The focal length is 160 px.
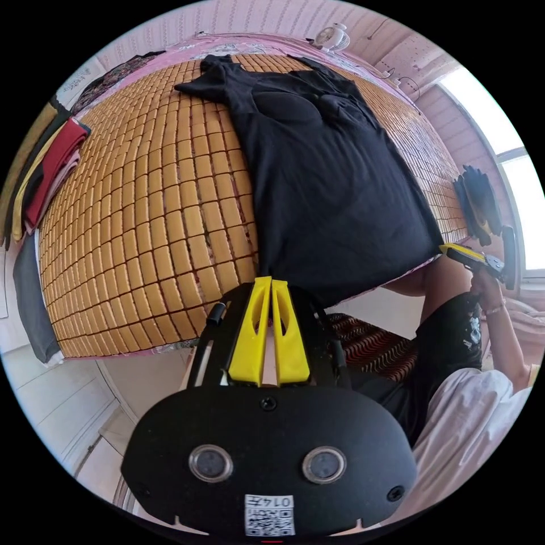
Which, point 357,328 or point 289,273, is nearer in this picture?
point 289,273

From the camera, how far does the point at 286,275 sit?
8.71 inches

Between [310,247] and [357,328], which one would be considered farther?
[357,328]

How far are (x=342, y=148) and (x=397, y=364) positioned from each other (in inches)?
21.61

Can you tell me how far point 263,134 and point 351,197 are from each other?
0.624 ft

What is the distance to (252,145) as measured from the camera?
0.683ft

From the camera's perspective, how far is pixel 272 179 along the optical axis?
219 millimetres

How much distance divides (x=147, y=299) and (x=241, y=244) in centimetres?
15.9

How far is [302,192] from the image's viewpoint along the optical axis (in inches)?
8.95

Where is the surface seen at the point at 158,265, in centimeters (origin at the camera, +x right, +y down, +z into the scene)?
(-16.1, -1.7, 18.7)

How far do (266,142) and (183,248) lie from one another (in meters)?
0.220

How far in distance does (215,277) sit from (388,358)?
1.665 ft

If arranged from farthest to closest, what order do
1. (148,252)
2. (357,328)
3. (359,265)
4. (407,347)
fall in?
(357,328)
(407,347)
(359,265)
(148,252)

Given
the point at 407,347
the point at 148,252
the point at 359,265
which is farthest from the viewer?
the point at 407,347

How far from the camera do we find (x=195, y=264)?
0.198 metres

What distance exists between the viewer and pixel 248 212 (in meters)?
0.216

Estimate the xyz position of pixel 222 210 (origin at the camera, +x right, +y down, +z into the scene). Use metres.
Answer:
(-0.073, -0.094, 0.208)

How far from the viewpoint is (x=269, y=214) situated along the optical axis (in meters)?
0.217

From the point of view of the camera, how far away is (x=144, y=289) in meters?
0.185

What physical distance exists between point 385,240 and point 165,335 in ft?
1.346

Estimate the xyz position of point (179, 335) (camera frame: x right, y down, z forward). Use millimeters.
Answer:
(-138, 84, 198)

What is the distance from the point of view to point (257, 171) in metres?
0.212

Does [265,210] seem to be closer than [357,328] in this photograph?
Yes
